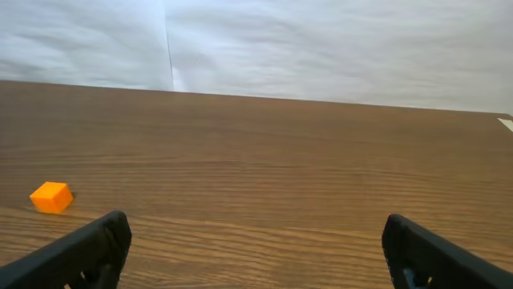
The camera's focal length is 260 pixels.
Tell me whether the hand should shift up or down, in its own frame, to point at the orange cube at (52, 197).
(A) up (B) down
(B) down

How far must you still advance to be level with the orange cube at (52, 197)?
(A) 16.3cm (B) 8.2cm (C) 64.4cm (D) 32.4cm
(A) 16.3cm

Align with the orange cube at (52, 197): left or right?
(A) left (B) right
(A) left

